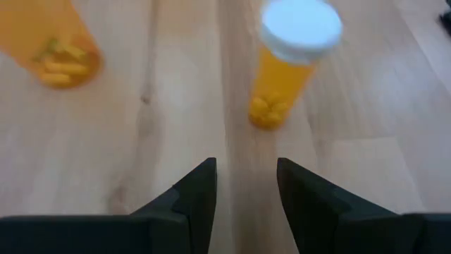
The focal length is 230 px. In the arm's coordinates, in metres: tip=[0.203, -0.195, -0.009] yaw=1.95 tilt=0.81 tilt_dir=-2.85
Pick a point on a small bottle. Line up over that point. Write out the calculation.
Small bottle: at (301, 22)
Going straight down, the gripper lands at: (248, 169)
Gap right in the picture ~ 0.008 m
Gap up in the picture ~ 0.030 m
Picture right, in the arm's axes = (cos(yaw), sin(yaw)) = (cos(1.95), sin(1.95)) = (-0.370, 0.929)
Picture up, in the arm's axes = (-sin(yaw), cos(yaw)) = (-0.929, -0.370)
Move = gap right * picture right + gap up * picture up = 0.008 * (-0.370, 0.929) + 0.030 * (-0.929, -0.370) = (-0.031, -0.004) m
Target = tip + move = (0.203, -0.195) + (-0.031, -0.004) = (0.172, -0.199) m
Distance to move = sqrt((-0.031)**2 + (-0.004)**2) = 0.031 m
Lined up already (within 0.02 m)? 0.031 >= 0.02, so no
